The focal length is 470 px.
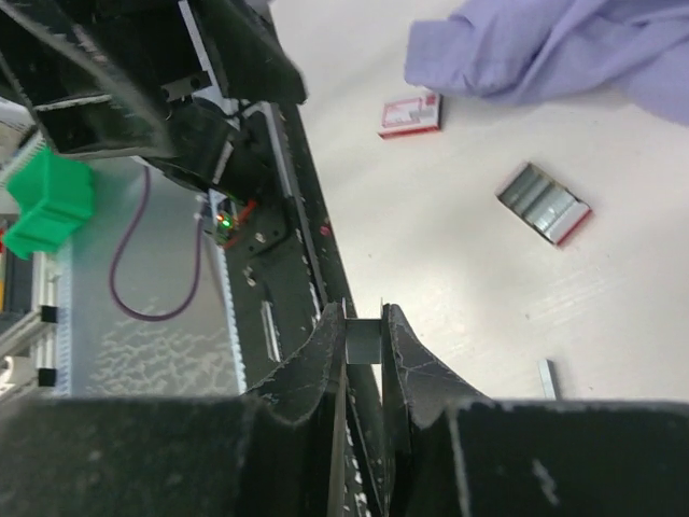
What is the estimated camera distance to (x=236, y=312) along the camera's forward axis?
55.6 cm

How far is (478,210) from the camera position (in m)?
0.42

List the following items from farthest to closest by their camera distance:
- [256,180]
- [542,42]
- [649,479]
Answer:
1. [256,180]
2. [542,42]
3. [649,479]

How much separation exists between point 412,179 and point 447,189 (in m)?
0.04

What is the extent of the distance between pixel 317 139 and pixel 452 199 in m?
0.20

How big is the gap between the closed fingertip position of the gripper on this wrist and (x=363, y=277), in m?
0.32

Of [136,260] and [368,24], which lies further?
[136,260]

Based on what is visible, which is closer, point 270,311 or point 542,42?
point 542,42

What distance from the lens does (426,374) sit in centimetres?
8.7

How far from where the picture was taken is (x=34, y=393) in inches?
28.66

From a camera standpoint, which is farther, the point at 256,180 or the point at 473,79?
the point at 256,180

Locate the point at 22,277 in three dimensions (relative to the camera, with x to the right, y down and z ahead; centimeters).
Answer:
(-170.0, 10.0, 254.1)

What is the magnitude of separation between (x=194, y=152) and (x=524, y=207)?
321 millimetres

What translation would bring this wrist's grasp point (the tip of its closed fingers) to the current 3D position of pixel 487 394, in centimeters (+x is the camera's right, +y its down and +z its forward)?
(11.0, 9.4, 22.4)

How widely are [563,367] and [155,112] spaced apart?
32.3 cm

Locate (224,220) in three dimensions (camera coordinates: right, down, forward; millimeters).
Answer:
(-148, -48, 589)

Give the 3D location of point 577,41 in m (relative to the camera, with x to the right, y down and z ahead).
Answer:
(0.180, -0.168, 0.348)

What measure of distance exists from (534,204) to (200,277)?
0.42m

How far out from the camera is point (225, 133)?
0.50m

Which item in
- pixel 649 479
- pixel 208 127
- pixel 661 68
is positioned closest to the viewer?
pixel 649 479

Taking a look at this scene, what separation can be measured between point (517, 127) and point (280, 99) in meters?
0.27

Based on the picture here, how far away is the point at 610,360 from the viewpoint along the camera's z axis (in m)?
0.33

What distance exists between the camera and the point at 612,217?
351 mm

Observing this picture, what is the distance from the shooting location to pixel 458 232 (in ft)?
1.39

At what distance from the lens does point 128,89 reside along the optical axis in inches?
7.08

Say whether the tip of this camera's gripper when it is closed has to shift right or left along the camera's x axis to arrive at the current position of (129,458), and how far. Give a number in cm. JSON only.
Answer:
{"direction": "left", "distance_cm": 2.2}

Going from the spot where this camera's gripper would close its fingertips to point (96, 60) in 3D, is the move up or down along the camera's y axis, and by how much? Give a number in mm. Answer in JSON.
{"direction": "up", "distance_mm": 92}
